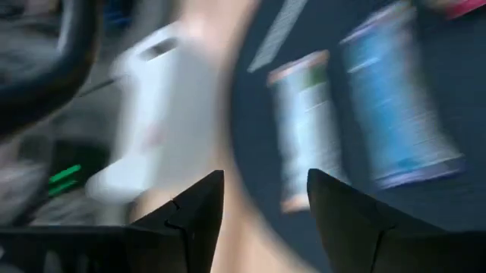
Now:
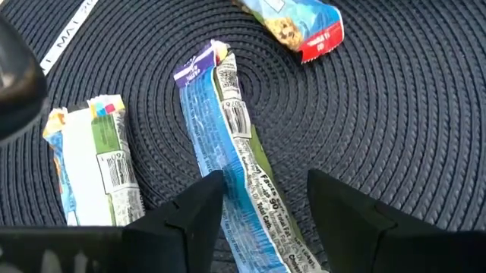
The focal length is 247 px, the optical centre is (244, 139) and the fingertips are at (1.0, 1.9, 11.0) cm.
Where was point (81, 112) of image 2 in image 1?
[299, 66]
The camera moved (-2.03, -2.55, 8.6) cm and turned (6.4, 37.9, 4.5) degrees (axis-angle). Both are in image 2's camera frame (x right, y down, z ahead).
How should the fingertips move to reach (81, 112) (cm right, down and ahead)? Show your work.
Same point in image 1: (299, 66)
Lens distortion: too large to triangulate
Depth by eye ≈ 12.9 cm
Right of the camera = (x - centre x) · depth / focal length = (81 - 244) · 12.9 / 247 = -8.5 cm
Down from the camera = (y - centre y) · depth / focal length = (112 - 139) · 12.9 / 247 = -1.4 cm
From the fingertips = (right, down, depth) - fingertips = (-8.5, -1.4, 12.9) - (1.0, 1.9, 11.0) = (-9.5, -3.3, 1.9) cm
Would closing now pinch that exact spot? no
